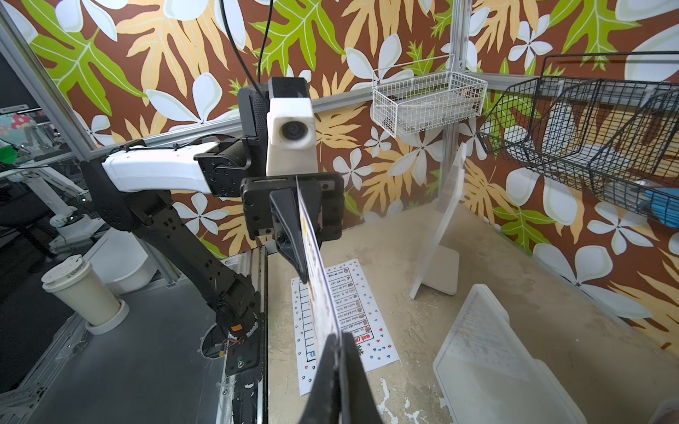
So how far away from us is point column 332, row 235 in this picture? Use a full sentence.
Answer: The distance from the camera to point column 332, row 235 comes out to 26.3 cm.
what's the real distance point column 153, row 230 to point column 527, row 236
Use a full sentence.
Answer: Taking depth into account, point column 153, row 230 and point column 527, row 236 are 89.4 cm apart.
Pick the nearer of point column 153, row 230 and point column 470, row 336. Use a full sentence.
Answer: When point column 153, row 230 and point column 470, row 336 are compared by distance to the camera, the closer is point column 470, row 336.
Distance from camera to point column 268, row 286: does it exceed 160 cm?
Answer: no
Estimate the depth separation of point column 65, row 280 relative to point column 297, row 93. Use a full sentence.
Answer: From the camera, point column 65, row 280 is more distant than point column 297, row 93 by 38.6 cm.
